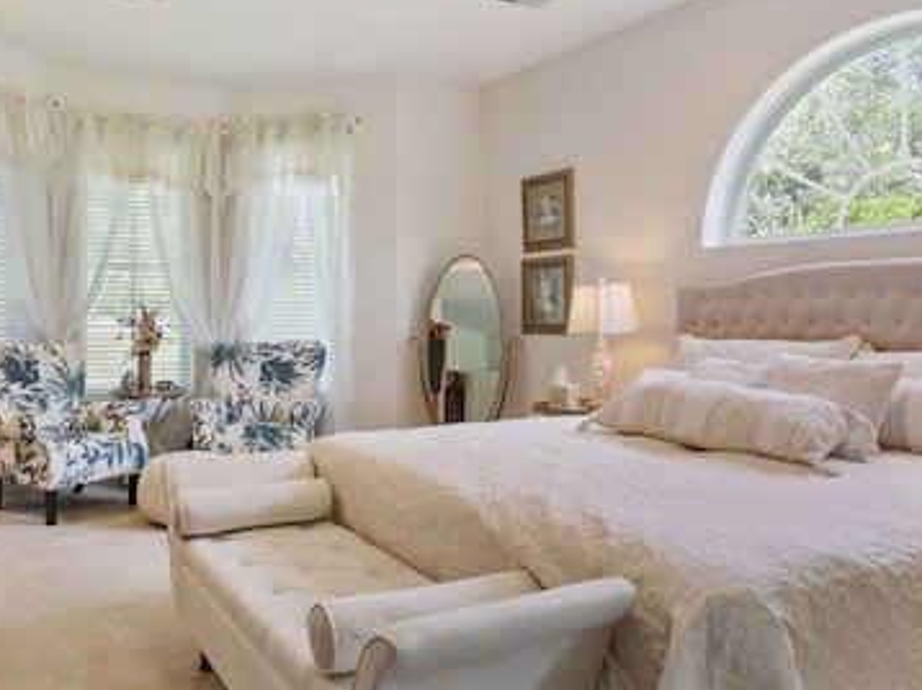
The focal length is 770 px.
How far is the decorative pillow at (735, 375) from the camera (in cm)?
301.0
